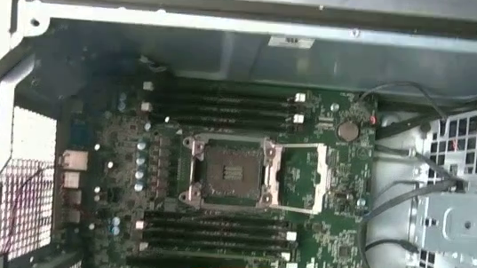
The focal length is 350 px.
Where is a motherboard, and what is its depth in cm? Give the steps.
Position in the image: (213, 175)
Edge pixels: (67, 207), (357, 226)
Size in pixels = √((357 − 67)² + (226 − 207)²) = 291 px
Real size ≈ 29.3 cm
Distance from the camera = focal length × real size / size in pixels = 350 × 29.3 / 291 = 35.2 cm
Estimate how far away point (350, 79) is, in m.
0.319
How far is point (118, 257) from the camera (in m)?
0.360
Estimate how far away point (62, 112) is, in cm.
32.4
